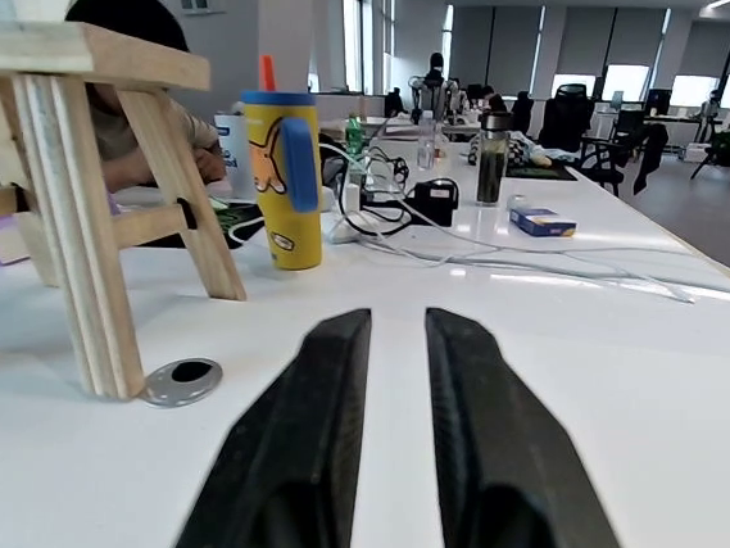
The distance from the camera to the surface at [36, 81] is 25.2 cm.
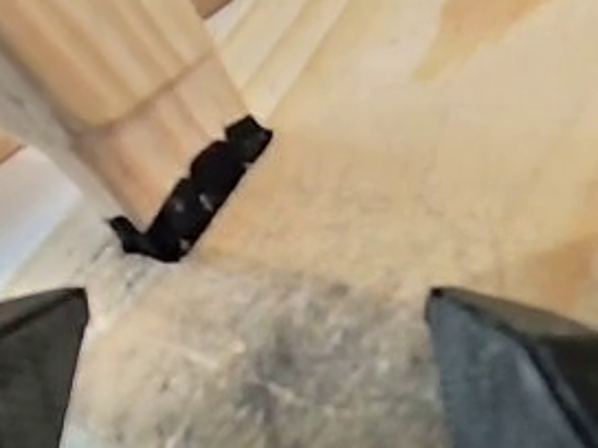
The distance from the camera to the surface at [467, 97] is 13.4 cm.
